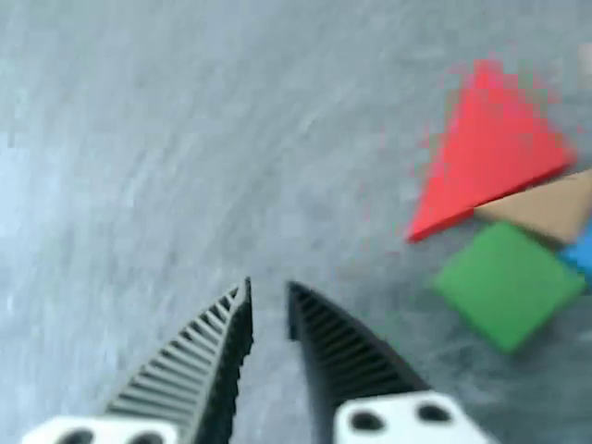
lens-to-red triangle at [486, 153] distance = 165 mm
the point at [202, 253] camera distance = 182 mm
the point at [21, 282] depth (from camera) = 202 mm
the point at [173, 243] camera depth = 187 mm
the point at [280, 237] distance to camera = 175 mm
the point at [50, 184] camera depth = 215 mm
